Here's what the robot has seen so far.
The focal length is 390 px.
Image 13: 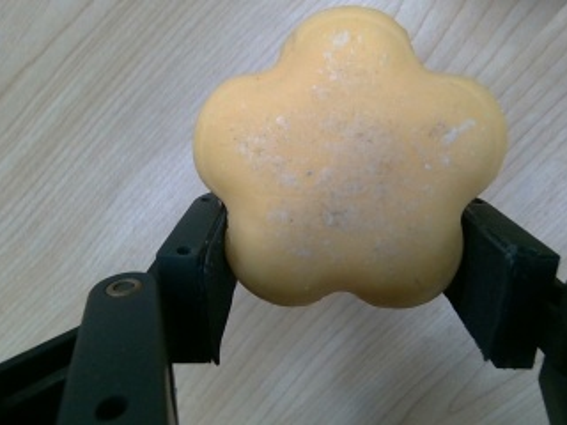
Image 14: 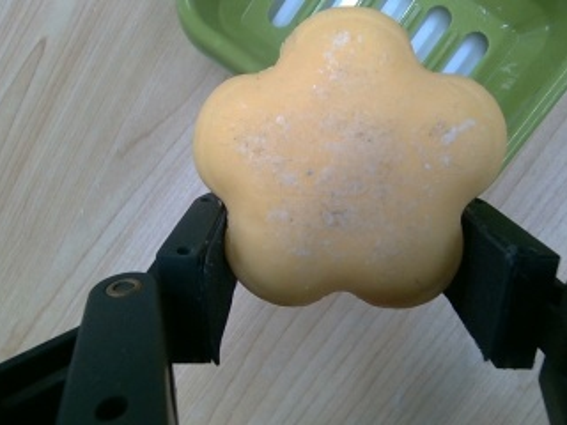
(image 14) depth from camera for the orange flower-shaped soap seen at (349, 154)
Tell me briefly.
Approximately 0.063 m.
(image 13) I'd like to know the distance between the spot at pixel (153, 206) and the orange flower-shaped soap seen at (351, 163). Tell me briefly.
0.113 m or so.
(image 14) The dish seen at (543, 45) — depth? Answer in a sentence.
I'd say 0.129 m.
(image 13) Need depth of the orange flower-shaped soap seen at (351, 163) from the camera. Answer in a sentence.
The depth is 0.063 m.
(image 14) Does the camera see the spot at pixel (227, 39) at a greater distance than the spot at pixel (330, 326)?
nope
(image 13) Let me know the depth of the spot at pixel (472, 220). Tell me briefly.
Close to 0.076 m.
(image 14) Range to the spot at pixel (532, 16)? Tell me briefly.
About 0.131 m from the camera.
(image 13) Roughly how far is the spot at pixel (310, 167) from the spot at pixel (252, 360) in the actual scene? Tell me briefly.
approx 0.122 m
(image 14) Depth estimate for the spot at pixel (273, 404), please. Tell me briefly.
About 0.178 m.
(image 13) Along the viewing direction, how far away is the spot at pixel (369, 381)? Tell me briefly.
Around 0.158 m.
